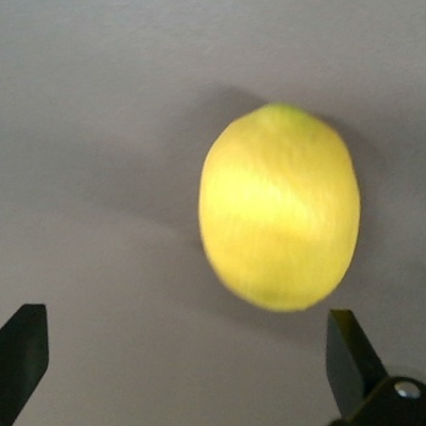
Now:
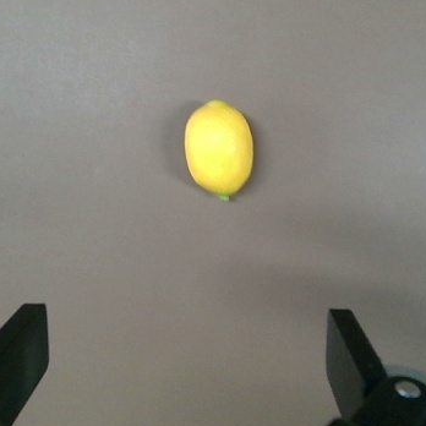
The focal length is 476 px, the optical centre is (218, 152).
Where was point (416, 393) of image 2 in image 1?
on the gripper
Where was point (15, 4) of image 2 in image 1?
out of view
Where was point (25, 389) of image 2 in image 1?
on the gripper
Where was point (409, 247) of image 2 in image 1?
out of view
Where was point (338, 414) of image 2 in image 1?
on the gripper
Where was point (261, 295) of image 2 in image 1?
out of view
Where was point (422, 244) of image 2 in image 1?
out of view
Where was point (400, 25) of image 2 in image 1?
out of view
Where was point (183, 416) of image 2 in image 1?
out of view
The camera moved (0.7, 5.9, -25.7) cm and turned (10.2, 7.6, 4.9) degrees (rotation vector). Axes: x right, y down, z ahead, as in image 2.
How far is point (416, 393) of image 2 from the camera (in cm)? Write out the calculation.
Same point in image 1: it moves with the camera, so can't triangulate
Estimated depth ≈ 10.3 cm
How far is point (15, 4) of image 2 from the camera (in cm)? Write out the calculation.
Same point in image 1: out of view, so can't triangulate
Estimated depth ≈ 46.9 cm
